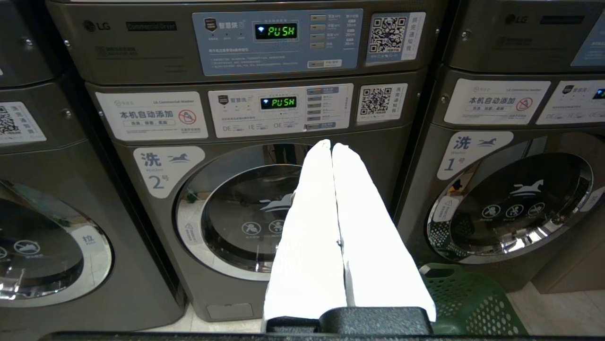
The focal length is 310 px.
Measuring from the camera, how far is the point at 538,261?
1.116 meters

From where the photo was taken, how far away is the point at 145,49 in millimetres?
501

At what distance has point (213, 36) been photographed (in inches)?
19.64

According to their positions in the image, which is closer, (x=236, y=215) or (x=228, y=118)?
(x=228, y=118)

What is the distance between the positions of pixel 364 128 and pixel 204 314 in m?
0.903

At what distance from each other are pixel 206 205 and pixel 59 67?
0.397 m

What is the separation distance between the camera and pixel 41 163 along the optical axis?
0.635m

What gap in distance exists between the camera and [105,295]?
0.967m

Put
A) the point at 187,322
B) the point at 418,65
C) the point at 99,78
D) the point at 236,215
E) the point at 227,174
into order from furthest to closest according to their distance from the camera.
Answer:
the point at 187,322
the point at 236,215
the point at 227,174
the point at 418,65
the point at 99,78

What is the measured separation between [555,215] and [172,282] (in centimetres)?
126.1

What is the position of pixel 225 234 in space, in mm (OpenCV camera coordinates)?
(-212, 164, 864)

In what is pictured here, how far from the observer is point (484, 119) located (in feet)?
2.205

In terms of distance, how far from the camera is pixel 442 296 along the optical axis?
109.5 centimetres

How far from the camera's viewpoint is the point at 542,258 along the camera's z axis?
1104 mm

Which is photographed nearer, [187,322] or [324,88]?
[324,88]

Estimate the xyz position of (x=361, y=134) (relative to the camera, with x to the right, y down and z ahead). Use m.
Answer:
(0.131, -0.090, 0.686)

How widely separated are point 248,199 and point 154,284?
500mm
